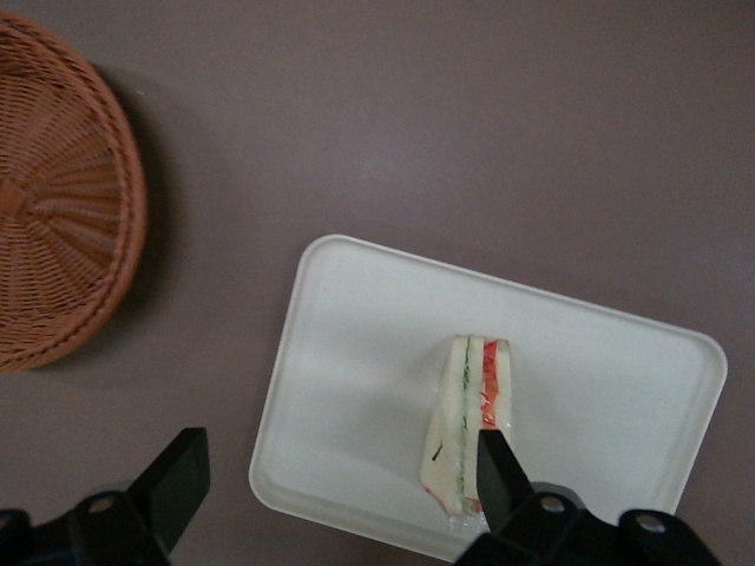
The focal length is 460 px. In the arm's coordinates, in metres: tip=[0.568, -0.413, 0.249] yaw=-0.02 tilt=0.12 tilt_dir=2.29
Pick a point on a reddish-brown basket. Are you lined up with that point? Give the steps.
Reddish-brown basket: pixel (53, 189)
Going straight down, the gripper lands at: (387, 326)
Gap right in the picture ≈ -0.296 m
Gap up in the picture ≈ 0.126 m
Picture right, in the arm's axes = (cos(yaw), sin(yaw)) = (cos(-0.02), sin(-0.02)) = (1.000, -0.020)
Picture up, in the arm's axes = (-sin(yaw), cos(yaw)) = (0.020, 1.000)
Move = gap right × picture right + gap up × picture up = -0.296 × (1.000, -0.020) + 0.126 × (0.020, 1.000) = (-0.293, 0.132) m
Target = tip + move = (0.568, -0.413) + (-0.293, 0.132) = (0.275, -0.281) m
Distance to move = √((-0.293)² + 0.132²) = 0.321 m
Lined up (within 0.02 m)? 0.321 ≥ 0.02, so no
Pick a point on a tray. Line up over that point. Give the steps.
Tray: pixel (354, 354)
Going straight down, the gripper lands at: (387, 326)
Gap right in the picture ≈ -0.030 m
Gap up in the picture ≈ -0.026 m
Picture right, in the arm's axes = (cos(yaw), sin(yaw)) = (cos(-0.02), sin(-0.02)) = (1.000, -0.020)
Picture up, in the arm's axes = (-sin(yaw), cos(yaw)) = (0.020, 1.000)
Move = gap right × picture right + gap up × picture up = -0.030 × (1.000, -0.020) + (-0.026) × (0.020, 1.000) = (-0.031, -0.025) m
Target = tip + move = (0.568, -0.413) + (-0.031, -0.025) = (0.537, -0.438) m
Distance to move = √((-0.031)² + (-0.025)²) = 0.040 m
Lined up before the move (within 0.02 m)? 0.040 ≥ 0.02, so no
